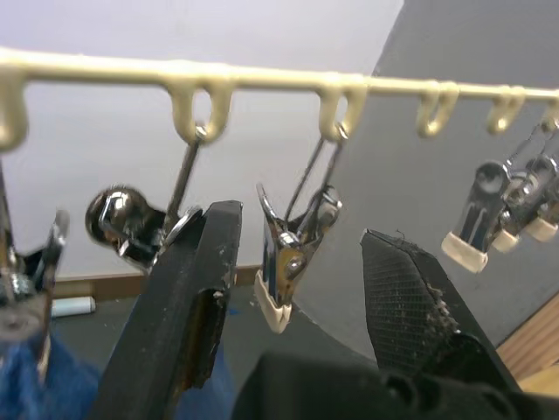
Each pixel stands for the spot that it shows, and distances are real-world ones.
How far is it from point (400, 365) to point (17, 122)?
104 millimetres

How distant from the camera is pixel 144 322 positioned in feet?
0.199

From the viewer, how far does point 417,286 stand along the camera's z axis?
0.247 feet

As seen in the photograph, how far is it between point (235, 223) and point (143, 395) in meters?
0.043

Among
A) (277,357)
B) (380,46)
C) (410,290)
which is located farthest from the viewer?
(380,46)

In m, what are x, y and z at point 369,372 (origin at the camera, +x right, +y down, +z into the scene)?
(0.014, 0.026, 0.055)

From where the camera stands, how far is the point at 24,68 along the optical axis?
0.257 feet

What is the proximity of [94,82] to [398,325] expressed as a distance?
0.098 m

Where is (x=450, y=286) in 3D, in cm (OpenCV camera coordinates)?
(3.6, 1.6, 7.3)

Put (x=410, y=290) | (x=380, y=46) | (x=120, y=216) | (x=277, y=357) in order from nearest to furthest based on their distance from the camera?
(x=277, y=357), (x=410, y=290), (x=120, y=216), (x=380, y=46)

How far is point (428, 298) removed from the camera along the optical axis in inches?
2.80

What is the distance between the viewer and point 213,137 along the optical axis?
0.112 m

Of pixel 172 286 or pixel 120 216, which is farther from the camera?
pixel 120 216

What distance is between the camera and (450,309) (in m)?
0.068

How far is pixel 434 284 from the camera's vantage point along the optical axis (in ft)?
0.242

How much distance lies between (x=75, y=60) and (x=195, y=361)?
79 mm

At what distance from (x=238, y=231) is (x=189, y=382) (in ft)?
0.109

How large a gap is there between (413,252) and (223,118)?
0.070 metres

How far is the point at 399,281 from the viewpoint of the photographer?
0.083 m

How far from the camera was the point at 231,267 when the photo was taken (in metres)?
0.069

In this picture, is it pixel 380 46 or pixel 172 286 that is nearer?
pixel 172 286

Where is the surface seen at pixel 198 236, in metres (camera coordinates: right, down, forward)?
(-0.019, 0.006, 0.079)

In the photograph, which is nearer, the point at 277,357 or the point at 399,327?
the point at 277,357
